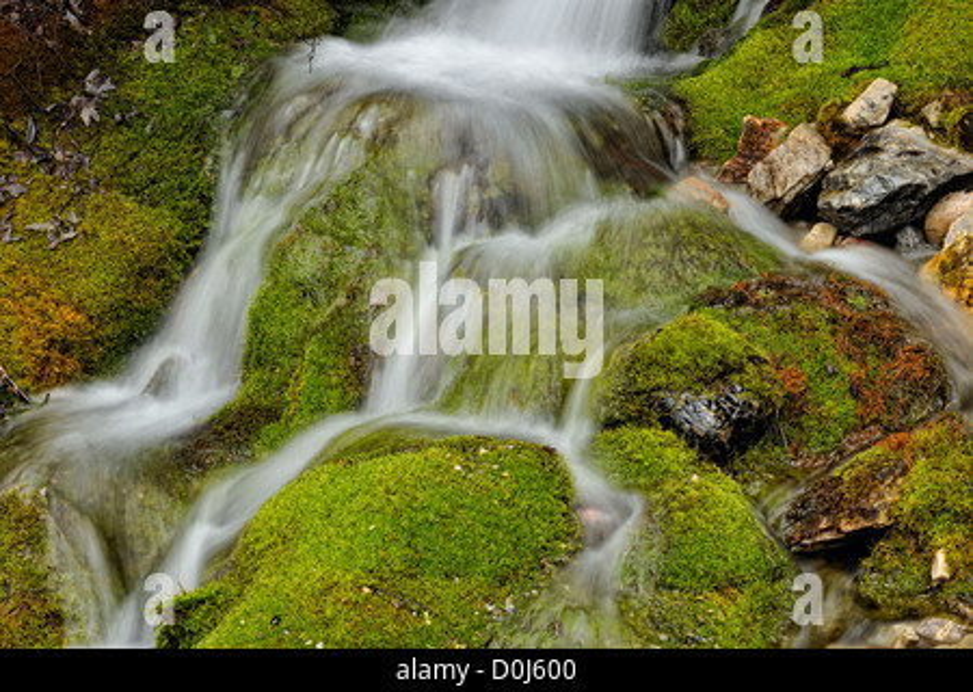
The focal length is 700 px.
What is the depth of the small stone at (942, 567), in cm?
513.7
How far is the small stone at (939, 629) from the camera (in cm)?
470.7
